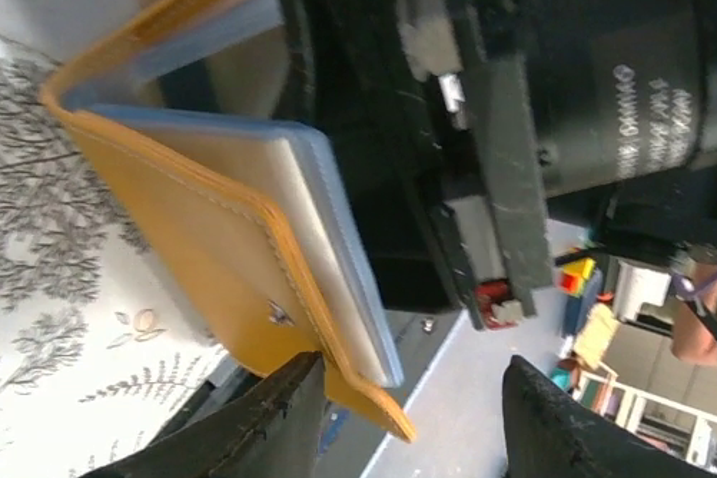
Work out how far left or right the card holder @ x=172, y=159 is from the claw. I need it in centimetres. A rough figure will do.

Left by 5 centimetres.

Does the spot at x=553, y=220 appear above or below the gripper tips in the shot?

Above.

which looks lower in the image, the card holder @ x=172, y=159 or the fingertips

The fingertips.

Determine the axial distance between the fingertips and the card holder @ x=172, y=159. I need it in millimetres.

15 millimetres.

